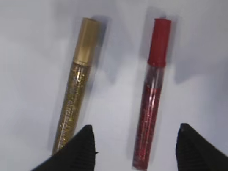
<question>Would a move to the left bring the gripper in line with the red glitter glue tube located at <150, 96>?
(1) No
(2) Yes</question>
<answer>(1) No</answer>
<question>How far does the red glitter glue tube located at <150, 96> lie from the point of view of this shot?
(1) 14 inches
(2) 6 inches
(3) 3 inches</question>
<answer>(2) 6 inches</answer>
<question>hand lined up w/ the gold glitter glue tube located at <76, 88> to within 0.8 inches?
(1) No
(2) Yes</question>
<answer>(1) No</answer>
